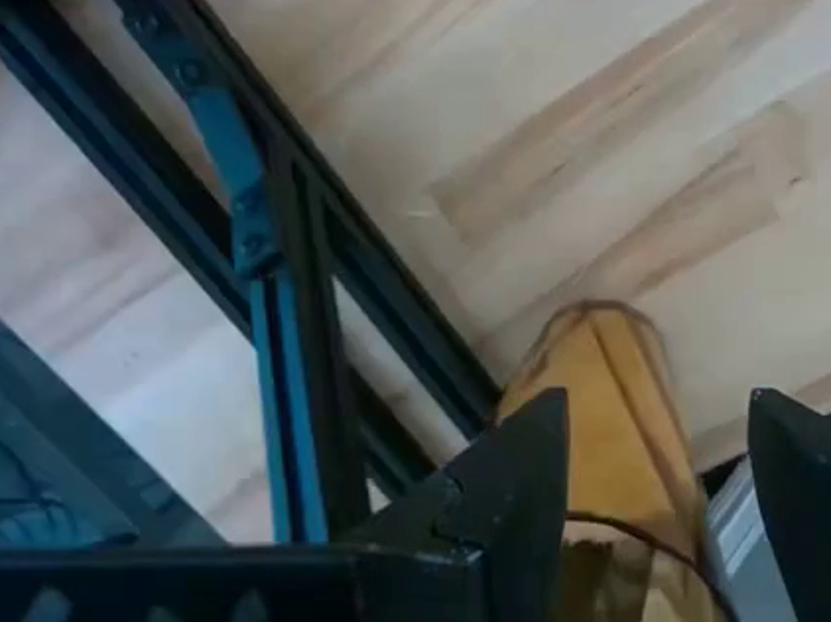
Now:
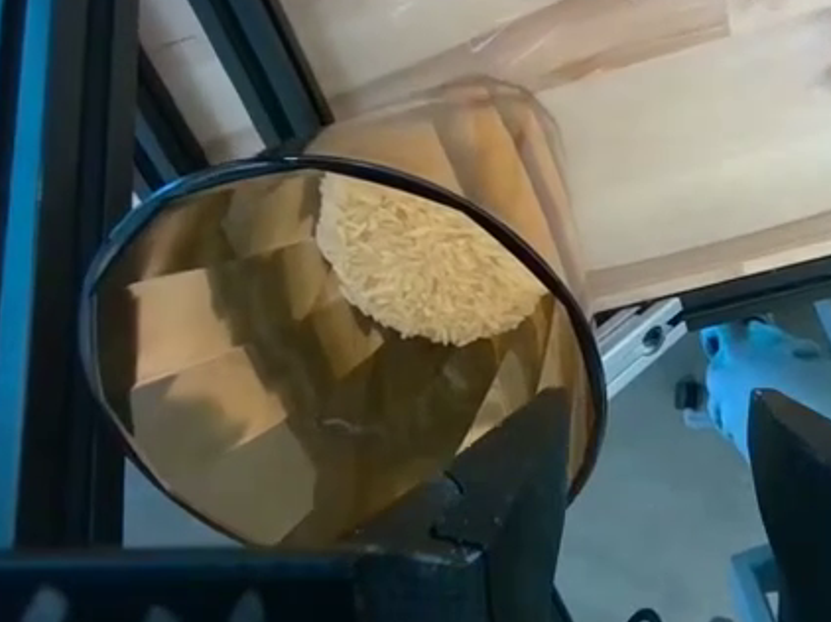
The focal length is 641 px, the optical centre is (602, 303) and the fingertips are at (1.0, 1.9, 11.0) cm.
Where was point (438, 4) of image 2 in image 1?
[538, 257]
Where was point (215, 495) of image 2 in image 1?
out of view
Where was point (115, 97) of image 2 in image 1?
[344, 417]
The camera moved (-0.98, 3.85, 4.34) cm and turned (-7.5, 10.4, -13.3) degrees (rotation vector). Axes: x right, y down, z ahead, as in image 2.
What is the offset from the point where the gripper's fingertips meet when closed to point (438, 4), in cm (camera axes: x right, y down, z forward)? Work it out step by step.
In image 1: (538, 257)
Lens distortion: small
Corrected for the turn = (538, 257) rotated by (7.5, -10.4, 13.3) degrees = (439, 140)
Parallax in y = 140 - 4 = 136 px
Pixels from centre = 140 - 303 = -163 px
Depth = (focal length * move down - pixels from centre * move ahead) / parallax = (641 * 3.85 - (-163) * 4.34) / 136 = (2467.85 - (-707.42)) / 136 = 3175.27 / 136 = 23.3 cm
Right of the camera = (x - centre x) * depth / focal length = (438 - 602) * 23.3 / 641 = -6.0 cm
Down from the camera = (y - centre y) * depth / focal length = (4 - 303) * 23.3 / 641 = -10.9 cm
Offset = (right, down, depth) - fingertips = (-6.0, -10.9, 23.3) - (1.0, 1.9, 11.0) = (-7.0, -12.8, 12.3) cm
Between the fingers? no
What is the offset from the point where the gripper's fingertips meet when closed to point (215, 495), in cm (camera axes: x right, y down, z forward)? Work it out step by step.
In image 1: out of view, so can't triangulate
Estimated depth ≈ 12.9 cm
Right of the camera = (x - centre x) * depth / focal length = (215 - 602) * 12.9 / 641 = -7.8 cm
Down from the camera = (y - centre y) * depth / focal length = (495 - 303) * 12.9 / 641 = 3.9 cm
Offset = (right, down, depth) - fingertips = (-7.8, 3.9, 12.9) - (1.0, 1.9, 11.0) = (-8.8, 2.0, 1.9) cm
Between the fingers? no
